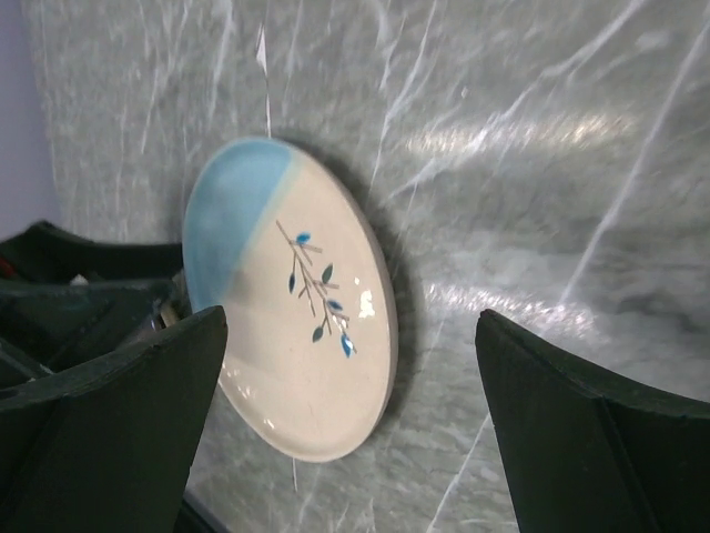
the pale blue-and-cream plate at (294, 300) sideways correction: left: 1.5 in
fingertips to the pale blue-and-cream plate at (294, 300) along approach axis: 2.9 in
